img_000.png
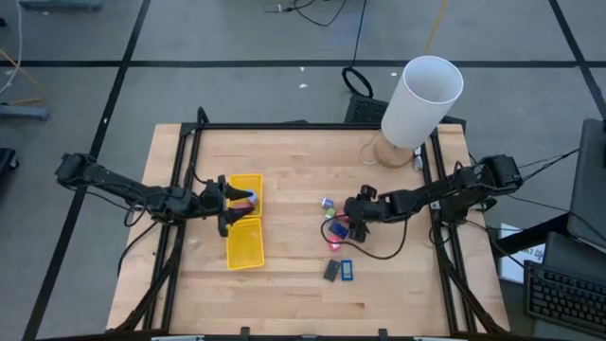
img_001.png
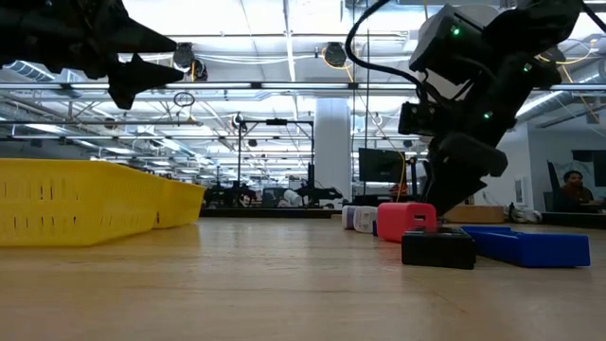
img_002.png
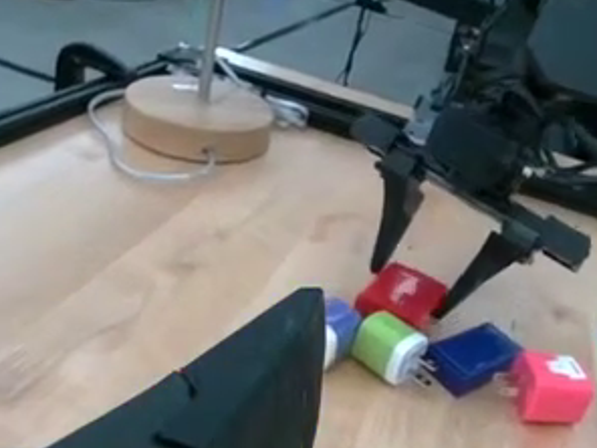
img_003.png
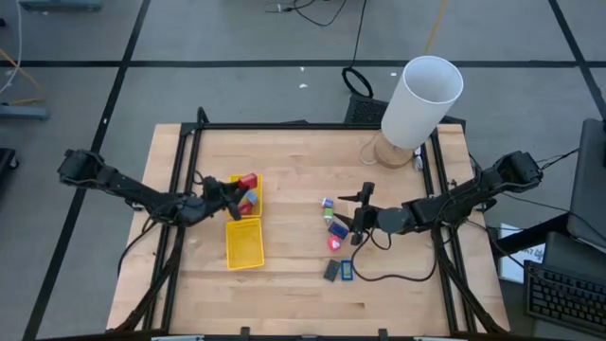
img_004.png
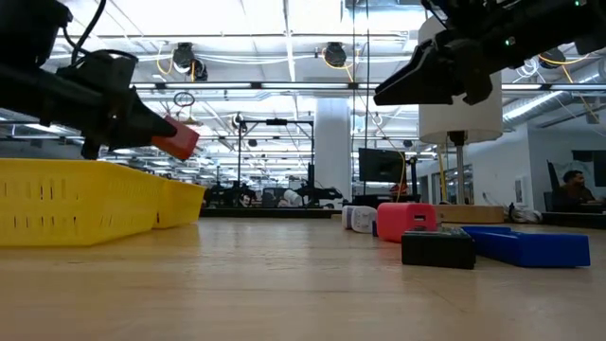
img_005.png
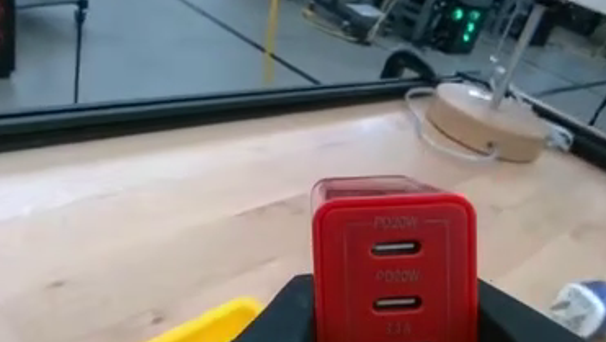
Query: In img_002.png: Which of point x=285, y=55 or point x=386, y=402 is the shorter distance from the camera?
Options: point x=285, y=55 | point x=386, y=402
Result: point x=386, y=402
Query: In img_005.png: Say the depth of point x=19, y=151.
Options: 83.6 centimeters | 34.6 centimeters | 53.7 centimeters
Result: 34.6 centimeters
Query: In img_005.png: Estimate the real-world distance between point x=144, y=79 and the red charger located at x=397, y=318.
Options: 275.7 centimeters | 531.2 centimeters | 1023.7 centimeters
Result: 275.7 centimeters
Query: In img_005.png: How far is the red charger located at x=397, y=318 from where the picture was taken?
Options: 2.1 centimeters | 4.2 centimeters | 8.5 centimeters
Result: 8.5 centimeters
